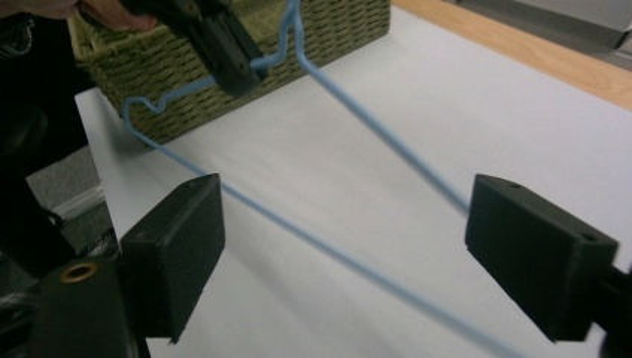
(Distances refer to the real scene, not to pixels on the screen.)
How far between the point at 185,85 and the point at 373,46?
0.264 meters

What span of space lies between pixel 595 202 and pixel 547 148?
0.215 ft

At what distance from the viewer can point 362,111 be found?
0.373 meters

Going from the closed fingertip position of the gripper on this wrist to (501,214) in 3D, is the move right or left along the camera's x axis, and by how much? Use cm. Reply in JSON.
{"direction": "right", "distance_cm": 4.0}

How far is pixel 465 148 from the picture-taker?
331mm

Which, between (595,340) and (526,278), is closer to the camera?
(526,278)

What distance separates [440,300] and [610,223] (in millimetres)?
158

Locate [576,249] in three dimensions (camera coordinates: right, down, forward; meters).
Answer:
(0.053, 0.014, 0.064)

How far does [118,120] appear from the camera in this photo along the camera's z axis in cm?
42.9

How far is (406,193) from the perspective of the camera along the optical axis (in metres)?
0.309

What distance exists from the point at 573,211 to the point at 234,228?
300 mm

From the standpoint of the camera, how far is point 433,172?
31.1cm

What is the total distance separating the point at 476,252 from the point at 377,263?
182 millimetres

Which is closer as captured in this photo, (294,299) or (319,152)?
(294,299)

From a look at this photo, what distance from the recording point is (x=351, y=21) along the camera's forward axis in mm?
430

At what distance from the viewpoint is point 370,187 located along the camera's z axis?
319 mm

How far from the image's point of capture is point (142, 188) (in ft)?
1.164

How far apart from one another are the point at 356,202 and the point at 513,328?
0.510ft

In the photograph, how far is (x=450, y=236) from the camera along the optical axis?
10.89 inches

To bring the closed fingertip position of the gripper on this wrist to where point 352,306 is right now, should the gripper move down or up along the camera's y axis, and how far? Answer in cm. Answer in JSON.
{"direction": "down", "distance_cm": 9.1}

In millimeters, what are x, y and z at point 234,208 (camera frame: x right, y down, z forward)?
(-80, 28, 325)

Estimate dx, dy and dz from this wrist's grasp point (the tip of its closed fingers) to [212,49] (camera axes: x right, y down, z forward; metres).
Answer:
(-0.063, -0.077, 0.058)

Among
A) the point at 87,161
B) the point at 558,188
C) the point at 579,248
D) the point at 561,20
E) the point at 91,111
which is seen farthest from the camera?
the point at 87,161

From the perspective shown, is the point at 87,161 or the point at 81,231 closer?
the point at 81,231

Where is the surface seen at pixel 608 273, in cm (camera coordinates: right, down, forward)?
(6.0, 1.9, 6.5)

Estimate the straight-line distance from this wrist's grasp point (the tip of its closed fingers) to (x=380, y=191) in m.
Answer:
0.209

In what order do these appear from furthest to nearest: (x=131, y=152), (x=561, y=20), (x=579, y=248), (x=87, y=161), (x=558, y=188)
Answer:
(x=87, y=161), (x=561, y=20), (x=131, y=152), (x=558, y=188), (x=579, y=248)
